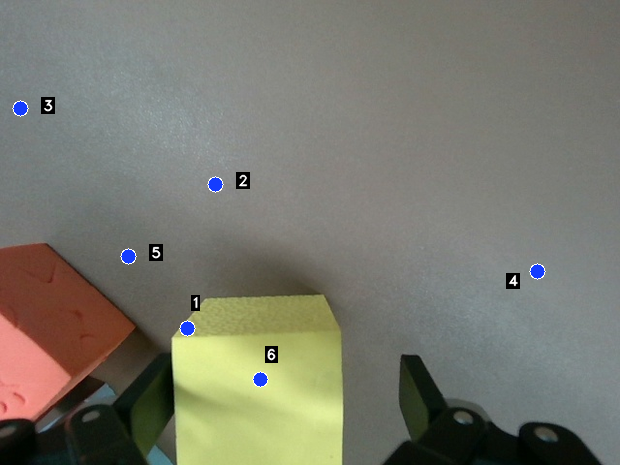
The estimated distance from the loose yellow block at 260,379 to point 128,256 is 10.2cm.
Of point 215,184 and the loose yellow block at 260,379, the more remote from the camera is point 215,184.
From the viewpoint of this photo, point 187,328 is 13.9cm away.
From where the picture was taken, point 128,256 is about 18.8cm away.
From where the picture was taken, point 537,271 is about 20.5cm away.
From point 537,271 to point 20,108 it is 27.8cm.
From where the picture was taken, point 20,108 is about 17.9cm away.
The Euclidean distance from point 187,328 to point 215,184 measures 7.8cm.
